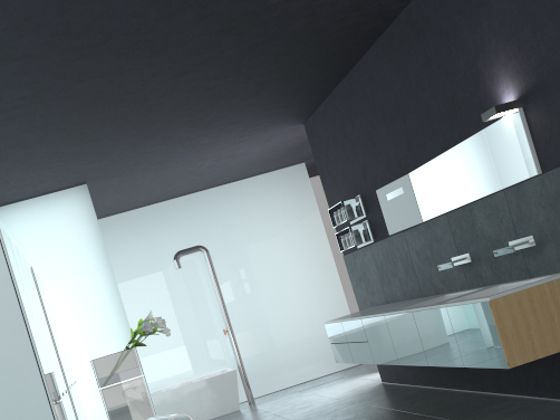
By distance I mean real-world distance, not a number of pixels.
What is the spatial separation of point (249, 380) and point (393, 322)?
7.78m

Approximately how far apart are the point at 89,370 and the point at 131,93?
16.2ft

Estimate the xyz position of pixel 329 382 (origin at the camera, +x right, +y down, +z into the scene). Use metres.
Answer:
(0.82, 2.83, 16.06)

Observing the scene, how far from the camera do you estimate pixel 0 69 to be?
7591 millimetres

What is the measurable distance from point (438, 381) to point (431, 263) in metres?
1.66

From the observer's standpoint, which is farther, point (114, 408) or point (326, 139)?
point (326, 139)

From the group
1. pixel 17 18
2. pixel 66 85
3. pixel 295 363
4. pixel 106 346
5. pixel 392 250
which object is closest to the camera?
pixel 17 18

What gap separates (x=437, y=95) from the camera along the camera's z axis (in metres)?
9.21

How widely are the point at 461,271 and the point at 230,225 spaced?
27.1 ft

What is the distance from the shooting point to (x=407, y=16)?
9412 millimetres

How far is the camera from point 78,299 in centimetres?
1314

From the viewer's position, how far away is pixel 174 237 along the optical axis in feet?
56.9

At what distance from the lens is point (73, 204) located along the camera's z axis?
1330 centimetres

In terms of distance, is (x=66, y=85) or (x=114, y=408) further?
(x=114, y=408)

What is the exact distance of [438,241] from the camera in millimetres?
10092

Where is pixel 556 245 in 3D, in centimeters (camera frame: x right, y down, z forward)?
(215, 27, 767)

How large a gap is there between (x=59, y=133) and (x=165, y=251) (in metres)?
7.25

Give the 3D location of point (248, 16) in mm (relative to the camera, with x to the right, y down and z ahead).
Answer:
(-255, -1553, 8162)

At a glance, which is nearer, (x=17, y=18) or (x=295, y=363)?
(x=17, y=18)

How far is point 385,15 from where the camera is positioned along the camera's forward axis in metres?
9.45

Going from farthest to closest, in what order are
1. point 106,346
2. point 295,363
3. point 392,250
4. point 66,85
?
point 295,363, point 106,346, point 392,250, point 66,85

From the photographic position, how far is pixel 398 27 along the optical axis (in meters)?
9.70

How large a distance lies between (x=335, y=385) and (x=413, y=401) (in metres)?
4.40
